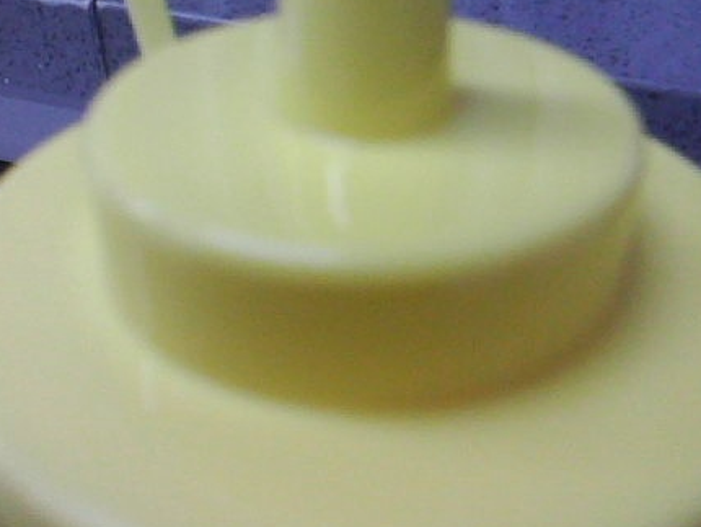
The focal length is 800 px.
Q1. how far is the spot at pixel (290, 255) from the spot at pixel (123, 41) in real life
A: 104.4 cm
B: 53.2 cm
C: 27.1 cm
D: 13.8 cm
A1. C

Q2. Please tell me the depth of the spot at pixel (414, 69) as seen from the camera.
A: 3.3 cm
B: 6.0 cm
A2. B

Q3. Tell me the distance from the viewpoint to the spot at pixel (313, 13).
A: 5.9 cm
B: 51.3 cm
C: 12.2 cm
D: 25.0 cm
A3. A

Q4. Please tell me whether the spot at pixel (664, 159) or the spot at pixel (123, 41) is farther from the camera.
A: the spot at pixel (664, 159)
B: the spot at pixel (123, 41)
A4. B

